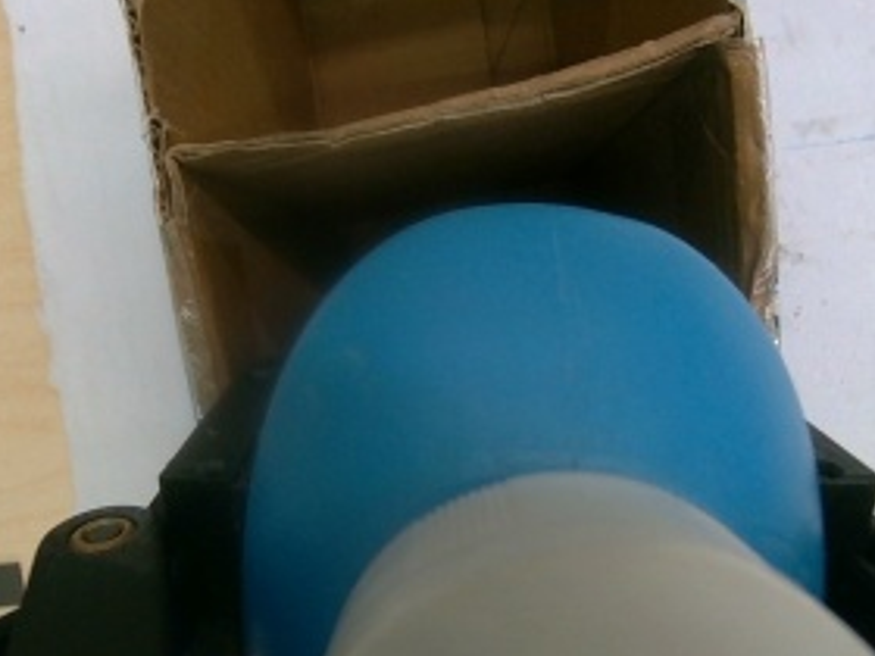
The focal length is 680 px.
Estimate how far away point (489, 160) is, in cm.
16.1
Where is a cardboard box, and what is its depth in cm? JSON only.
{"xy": [329, 89], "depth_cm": 26.2}
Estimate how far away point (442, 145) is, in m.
0.132
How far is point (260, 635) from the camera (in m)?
0.073
